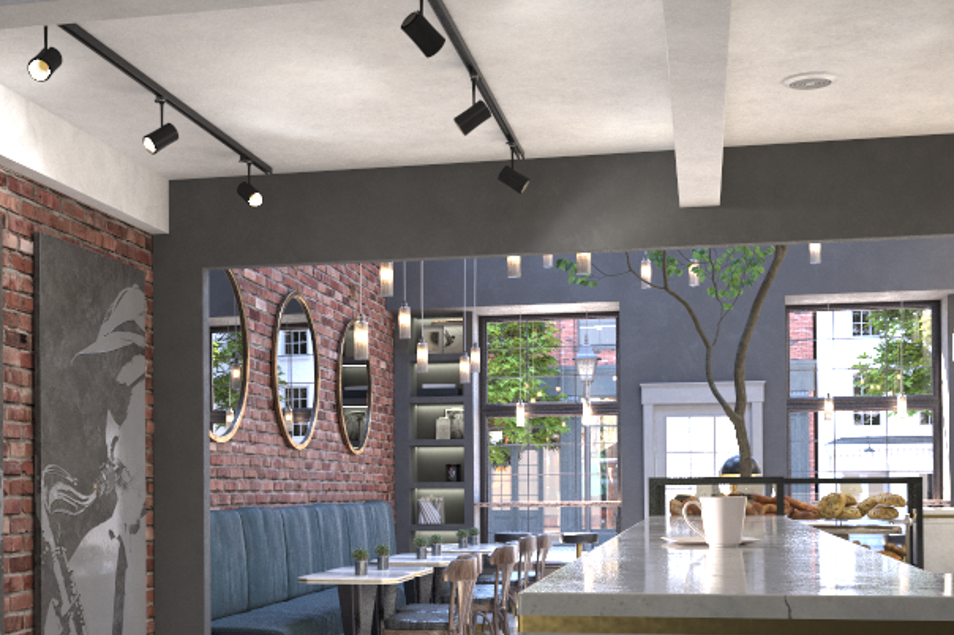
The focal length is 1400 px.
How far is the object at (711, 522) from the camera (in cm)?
279.6
